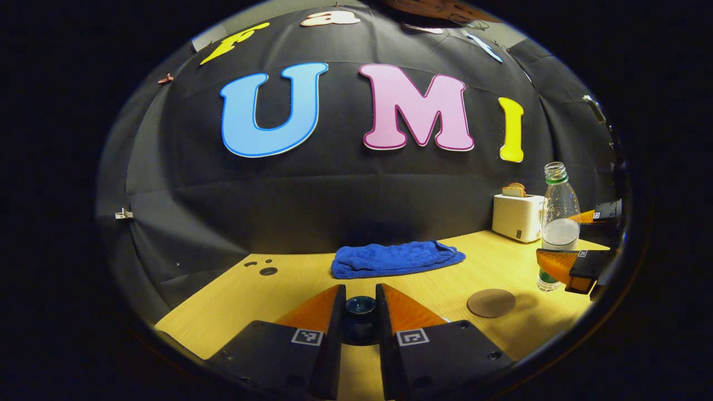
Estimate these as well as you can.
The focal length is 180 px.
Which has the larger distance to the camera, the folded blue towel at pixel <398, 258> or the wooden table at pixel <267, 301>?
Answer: The folded blue towel.
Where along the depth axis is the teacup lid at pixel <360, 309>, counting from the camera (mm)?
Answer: 109 millimeters.
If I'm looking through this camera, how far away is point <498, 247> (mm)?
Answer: 429 millimeters.
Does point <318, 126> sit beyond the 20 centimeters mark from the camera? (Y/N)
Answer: Y.
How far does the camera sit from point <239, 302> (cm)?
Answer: 27.4 centimeters.
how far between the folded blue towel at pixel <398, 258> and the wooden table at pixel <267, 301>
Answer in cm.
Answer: 36.6 centimeters.
